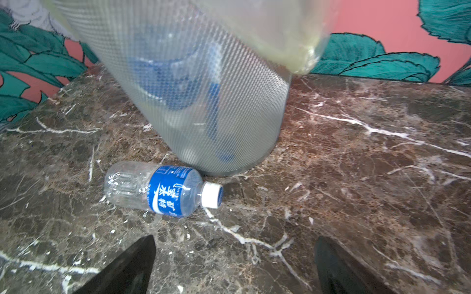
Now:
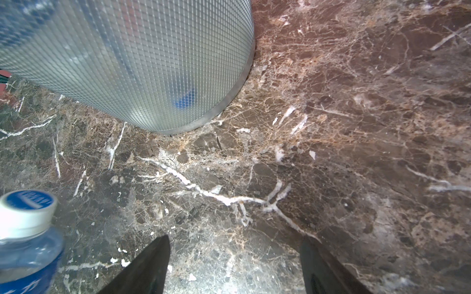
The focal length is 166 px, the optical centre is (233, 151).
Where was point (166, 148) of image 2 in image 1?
hidden
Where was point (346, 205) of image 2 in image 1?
hidden
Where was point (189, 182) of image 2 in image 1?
[213, 216]
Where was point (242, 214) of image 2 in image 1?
[253, 253]
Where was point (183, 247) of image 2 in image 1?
[197, 271]
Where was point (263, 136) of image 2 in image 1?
[277, 196]
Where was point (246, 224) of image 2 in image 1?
[255, 263]
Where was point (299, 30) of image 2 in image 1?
[309, 134]
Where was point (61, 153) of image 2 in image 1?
[98, 160]
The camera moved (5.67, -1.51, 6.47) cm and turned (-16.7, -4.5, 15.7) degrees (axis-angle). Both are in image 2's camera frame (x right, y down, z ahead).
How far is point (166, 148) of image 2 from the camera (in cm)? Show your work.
Match in image 1: hidden, so can't triangulate
Estimated depth: about 21.6 cm
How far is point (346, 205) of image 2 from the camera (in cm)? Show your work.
Match in image 1: hidden, so can't triangulate
Estimated depth: about 14.0 cm
